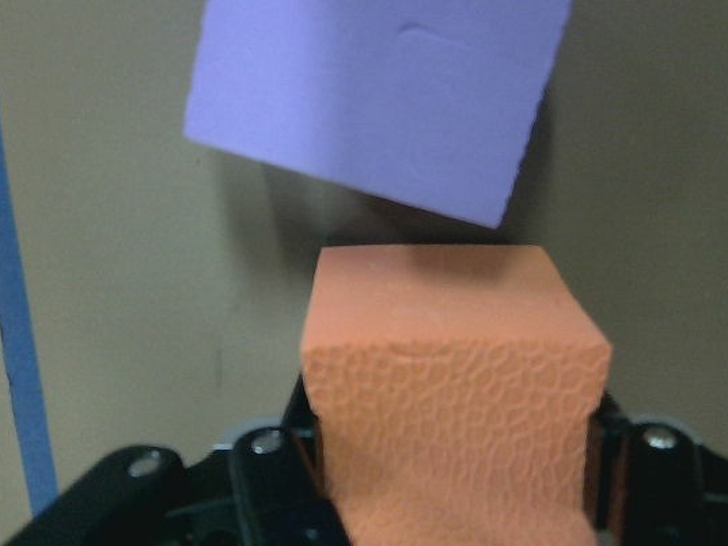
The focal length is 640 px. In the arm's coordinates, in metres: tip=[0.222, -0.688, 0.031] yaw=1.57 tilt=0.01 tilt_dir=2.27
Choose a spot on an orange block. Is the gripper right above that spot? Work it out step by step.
Orange block: pixel (455, 360)
Where the gripper would land: (443, 380)
Offset right in the image ~ 0.001 m
Offset up in the image ~ 0.020 m
Image right, in the arm's axes = (cos(yaw), sin(yaw)) = (cos(1.57), sin(1.57)) = (0.001, 1.000)
Image up, in the arm's axes = (-sin(yaw), cos(yaw)) = (-1.000, 0.001)
Move = offset right * image right + offset up * image up = 0.001 * (0.001, 1.000) + 0.020 * (-1.000, 0.001) = (-0.020, 0.001) m
Target = tip + move = (0.222, -0.688) + (-0.020, 0.001) = (0.202, -0.687) m
Length of the move = sqrt((-0.020)**2 + 0.001**2) = 0.02002 m
Lined up (within 0.02 m)? 0.02002 >= 0.02, so no
